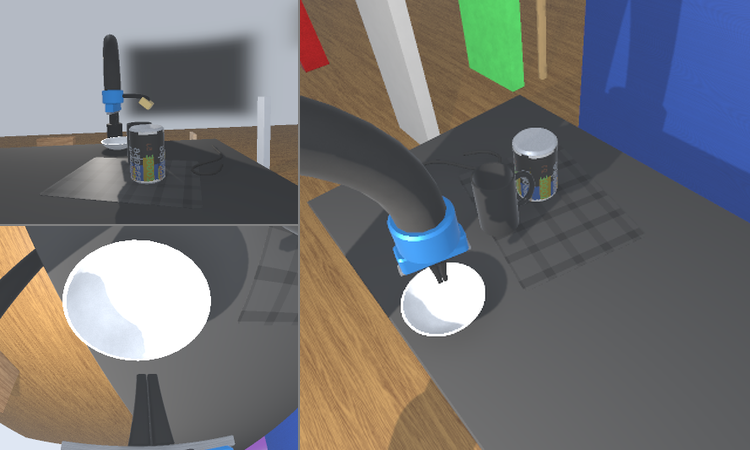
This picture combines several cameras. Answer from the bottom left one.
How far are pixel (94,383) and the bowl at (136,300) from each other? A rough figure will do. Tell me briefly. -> Close to 164 centimeters.
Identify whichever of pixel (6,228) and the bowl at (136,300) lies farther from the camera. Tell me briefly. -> The farther one is pixel (6,228).
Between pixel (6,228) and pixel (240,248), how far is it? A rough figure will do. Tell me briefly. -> It's about 105 centimeters.
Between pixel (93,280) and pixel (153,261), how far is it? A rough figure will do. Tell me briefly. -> 5 centimeters
